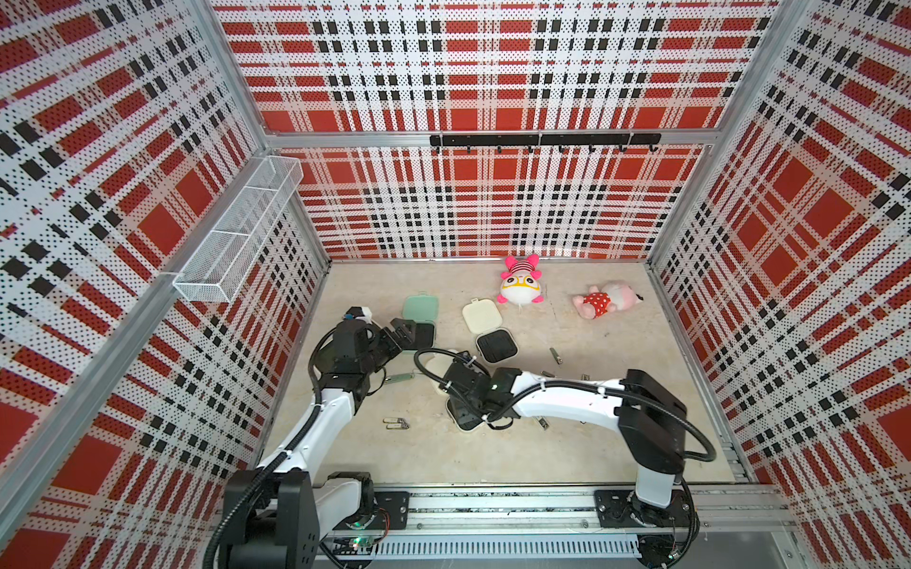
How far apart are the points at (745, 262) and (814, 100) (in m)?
0.352
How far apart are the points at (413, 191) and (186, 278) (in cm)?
61.8
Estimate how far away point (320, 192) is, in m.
1.059
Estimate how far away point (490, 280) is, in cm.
117.5
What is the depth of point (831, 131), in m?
0.648
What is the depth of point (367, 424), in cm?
86.2
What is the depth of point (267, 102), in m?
0.859
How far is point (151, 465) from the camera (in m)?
0.608
